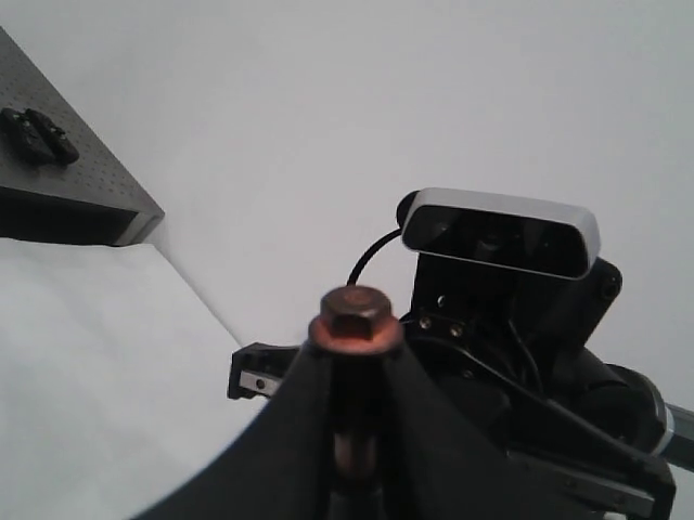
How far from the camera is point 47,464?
1.525 ft

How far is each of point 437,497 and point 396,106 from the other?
2.569 ft

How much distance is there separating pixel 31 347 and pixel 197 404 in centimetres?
21.6

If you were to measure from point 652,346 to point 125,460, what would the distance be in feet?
2.068

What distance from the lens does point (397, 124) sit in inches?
31.83

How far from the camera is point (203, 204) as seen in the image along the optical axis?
920mm

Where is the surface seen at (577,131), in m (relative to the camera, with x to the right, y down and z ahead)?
(0.309, -0.142, 0.727)

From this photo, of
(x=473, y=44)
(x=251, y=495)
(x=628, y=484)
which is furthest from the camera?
(x=473, y=44)

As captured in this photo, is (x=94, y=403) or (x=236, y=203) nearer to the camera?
(x=94, y=403)

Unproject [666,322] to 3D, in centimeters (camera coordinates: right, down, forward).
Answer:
(40.2, 10.8, 68.3)

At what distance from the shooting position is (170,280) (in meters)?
0.908

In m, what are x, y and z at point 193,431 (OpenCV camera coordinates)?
(-0.185, 0.233, 0.646)

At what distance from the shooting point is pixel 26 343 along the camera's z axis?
0.555 metres

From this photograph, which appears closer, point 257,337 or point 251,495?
point 251,495

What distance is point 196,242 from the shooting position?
3.029 feet

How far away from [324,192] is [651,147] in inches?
17.93

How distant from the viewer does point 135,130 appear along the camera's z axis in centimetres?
96.5

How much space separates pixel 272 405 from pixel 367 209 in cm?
74.4

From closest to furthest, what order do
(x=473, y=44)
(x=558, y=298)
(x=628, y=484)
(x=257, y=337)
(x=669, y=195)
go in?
(x=628, y=484) < (x=558, y=298) < (x=669, y=195) < (x=473, y=44) < (x=257, y=337)

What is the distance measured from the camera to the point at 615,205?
71.1 cm

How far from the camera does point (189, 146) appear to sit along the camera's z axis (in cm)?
92.8

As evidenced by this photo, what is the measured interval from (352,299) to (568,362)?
0.591 ft

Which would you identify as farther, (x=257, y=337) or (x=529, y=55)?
(x=257, y=337)
